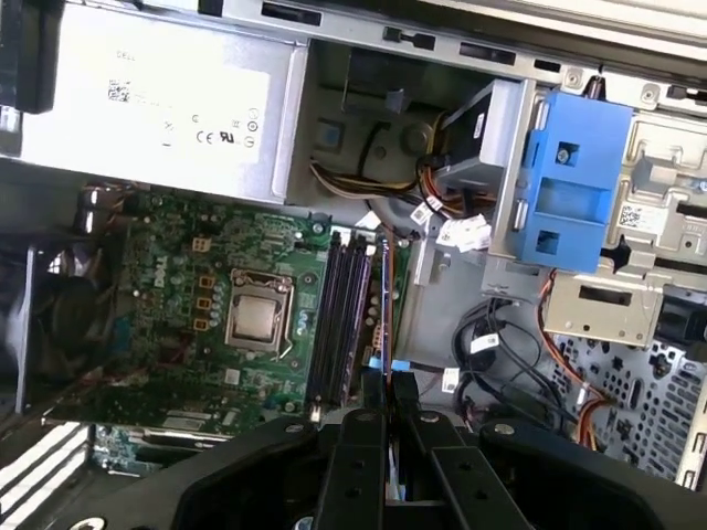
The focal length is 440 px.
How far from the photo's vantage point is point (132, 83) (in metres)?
0.207

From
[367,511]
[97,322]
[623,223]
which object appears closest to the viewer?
[367,511]

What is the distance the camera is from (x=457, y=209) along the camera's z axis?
0.347 meters

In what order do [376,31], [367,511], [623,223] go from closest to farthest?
[367,511]
[376,31]
[623,223]

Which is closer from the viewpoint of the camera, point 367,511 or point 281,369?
point 367,511

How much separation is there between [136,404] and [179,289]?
9.5 cm

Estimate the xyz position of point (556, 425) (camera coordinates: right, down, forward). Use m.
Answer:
(0.160, 0.123, 0.342)

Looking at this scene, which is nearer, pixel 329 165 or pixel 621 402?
pixel 621 402

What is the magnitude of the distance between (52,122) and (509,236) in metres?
0.231

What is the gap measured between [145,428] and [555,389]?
32.8 centimetres

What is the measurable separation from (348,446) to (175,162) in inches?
6.68

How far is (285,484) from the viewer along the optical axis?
10.2cm

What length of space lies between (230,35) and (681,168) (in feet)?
0.764

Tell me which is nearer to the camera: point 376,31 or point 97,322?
point 376,31

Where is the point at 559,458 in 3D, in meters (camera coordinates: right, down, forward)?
(0.045, 0.041, 0.094)

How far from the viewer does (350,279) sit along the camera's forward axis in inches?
14.16

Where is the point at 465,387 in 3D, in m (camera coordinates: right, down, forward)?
(0.091, 0.096, 0.356)

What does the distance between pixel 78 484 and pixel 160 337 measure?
139 mm

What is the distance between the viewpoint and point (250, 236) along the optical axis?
1.182ft

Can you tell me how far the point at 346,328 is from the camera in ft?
1.201

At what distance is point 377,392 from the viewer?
14.5cm

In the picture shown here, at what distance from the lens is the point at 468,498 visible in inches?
3.10

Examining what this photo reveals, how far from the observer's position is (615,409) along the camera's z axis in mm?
306
